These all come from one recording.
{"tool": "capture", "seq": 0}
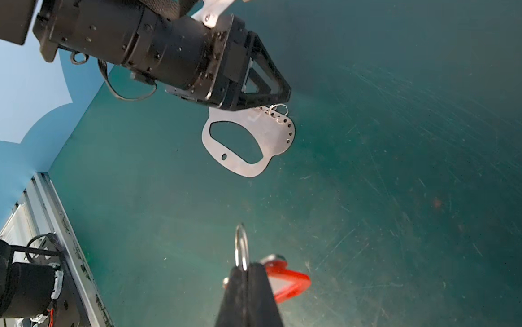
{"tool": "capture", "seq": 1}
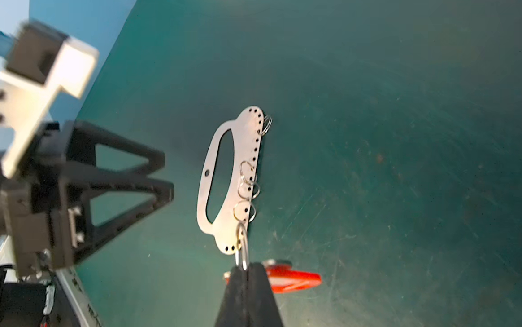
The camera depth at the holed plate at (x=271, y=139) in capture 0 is 0.35 m.
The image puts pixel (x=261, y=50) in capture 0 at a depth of 0.24 m.
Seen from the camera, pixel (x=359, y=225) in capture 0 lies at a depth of 0.27 m.
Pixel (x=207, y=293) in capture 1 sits 0.33 m from the camera.
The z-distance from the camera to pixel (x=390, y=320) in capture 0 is 0.25 m.
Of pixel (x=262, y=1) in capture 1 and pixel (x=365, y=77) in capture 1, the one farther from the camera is pixel (x=262, y=1) in capture 1.
